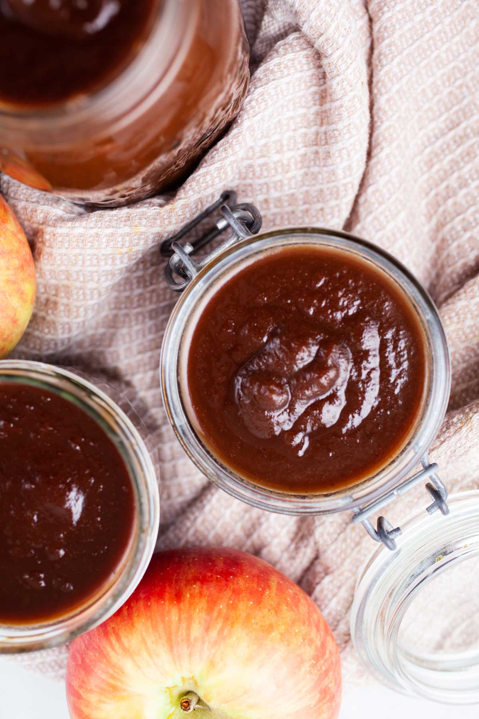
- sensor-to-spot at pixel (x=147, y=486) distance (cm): 28
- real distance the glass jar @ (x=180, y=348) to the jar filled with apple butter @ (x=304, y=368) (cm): 4
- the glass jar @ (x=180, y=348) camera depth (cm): 29
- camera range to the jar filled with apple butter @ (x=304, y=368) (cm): 28
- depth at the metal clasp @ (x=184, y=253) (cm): 29
